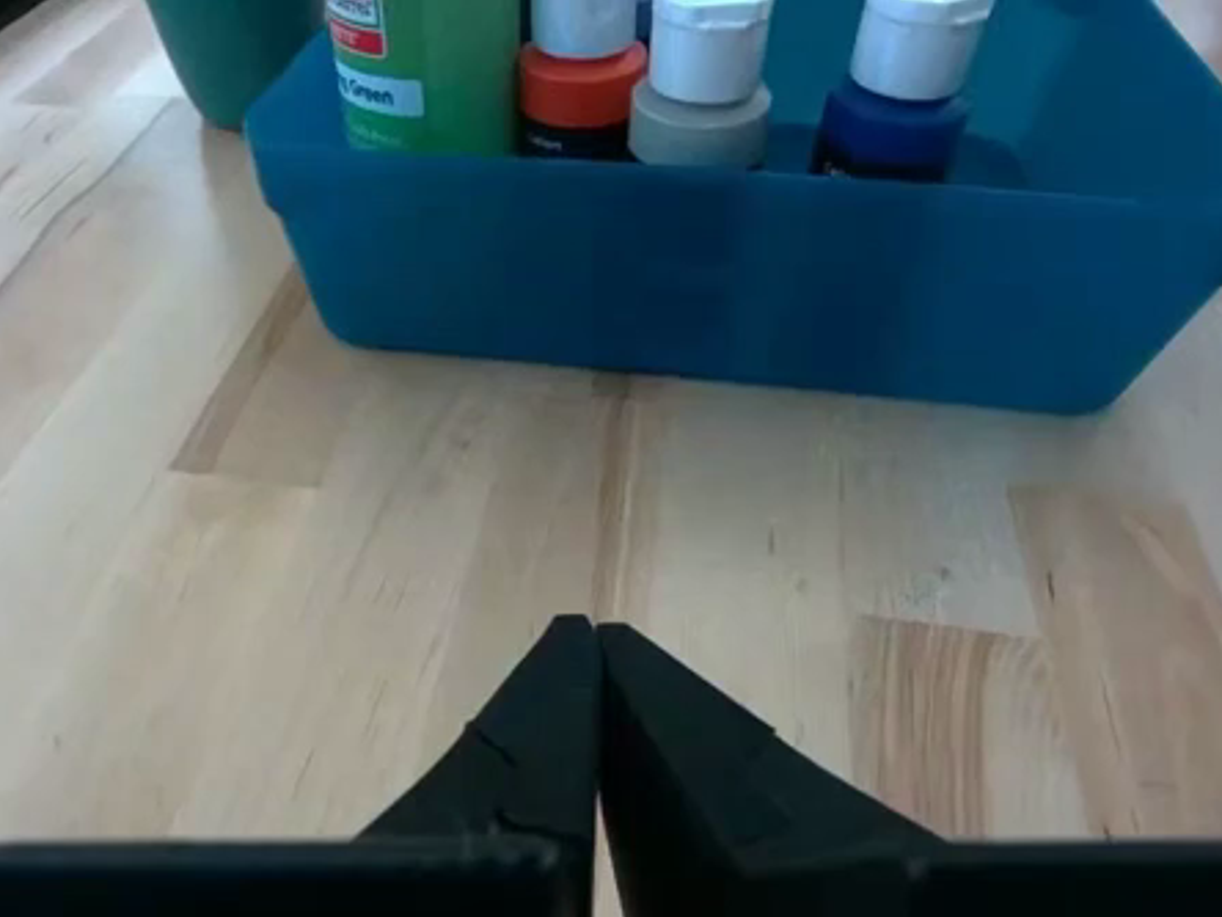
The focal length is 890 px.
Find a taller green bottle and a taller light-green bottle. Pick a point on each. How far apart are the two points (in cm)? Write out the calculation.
Taller green bottle: pixel (213, 53), depth ≈ 35.7 cm
Taller light-green bottle: pixel (427, 50), depth ≈ 21.0 cm
Offset across the image ≈ 12.5 cm
Depth offset = 35.7 - 21.0 = 14.7 cm
Distance = sqrt(offset across the image^2 + depth offset^2) = sqrt(12.5^2 + 14.7^2) = 19.3 cm
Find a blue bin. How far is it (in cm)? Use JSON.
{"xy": [994, 290], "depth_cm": 21.6}
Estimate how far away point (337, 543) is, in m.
0.22
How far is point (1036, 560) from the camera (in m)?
0.21
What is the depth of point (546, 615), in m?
0.21
